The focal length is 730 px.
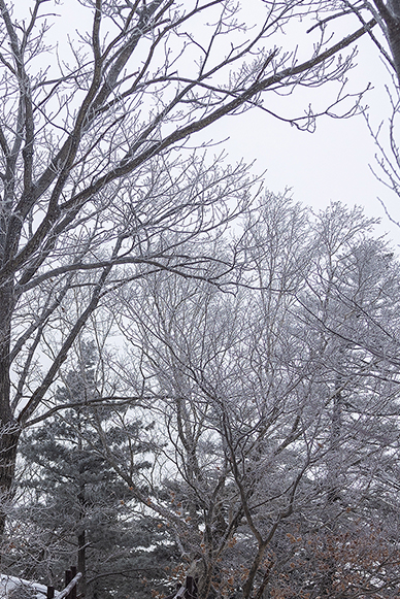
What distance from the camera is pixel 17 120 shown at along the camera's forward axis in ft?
28.7

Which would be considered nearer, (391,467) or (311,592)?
(391,467)

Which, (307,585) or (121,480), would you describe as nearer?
(307,585)

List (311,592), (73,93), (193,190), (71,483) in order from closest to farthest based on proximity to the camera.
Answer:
1. (73,93)
2. (193,190)
3. (311,592)
4. (71,483)

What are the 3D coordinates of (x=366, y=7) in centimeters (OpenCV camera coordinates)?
(86, -153, 425)

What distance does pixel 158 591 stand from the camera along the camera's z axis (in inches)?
845

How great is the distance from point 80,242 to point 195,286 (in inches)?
182

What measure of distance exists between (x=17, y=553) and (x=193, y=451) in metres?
3.38

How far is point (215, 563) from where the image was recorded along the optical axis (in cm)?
910

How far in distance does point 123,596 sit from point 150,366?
11.4 m

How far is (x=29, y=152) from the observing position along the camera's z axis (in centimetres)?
842

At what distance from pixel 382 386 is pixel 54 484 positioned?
13879 millimetres

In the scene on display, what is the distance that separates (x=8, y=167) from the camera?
794 centimetres

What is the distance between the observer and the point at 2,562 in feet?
34.4

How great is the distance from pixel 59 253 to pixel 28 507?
38.5 ft

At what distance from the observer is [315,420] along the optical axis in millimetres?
9043

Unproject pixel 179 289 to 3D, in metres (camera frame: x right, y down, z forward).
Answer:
(-0.39, -0.16, 13.51)

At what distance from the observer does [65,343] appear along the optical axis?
11619 millimetres

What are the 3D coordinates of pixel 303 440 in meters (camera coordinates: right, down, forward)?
(1.41, 1.97, 10.20)

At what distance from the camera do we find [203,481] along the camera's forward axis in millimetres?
12849

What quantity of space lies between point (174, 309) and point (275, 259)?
2298 millimetres

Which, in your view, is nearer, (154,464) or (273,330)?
(273,330)

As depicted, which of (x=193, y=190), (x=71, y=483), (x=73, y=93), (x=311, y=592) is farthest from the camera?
(x=71, y=483)
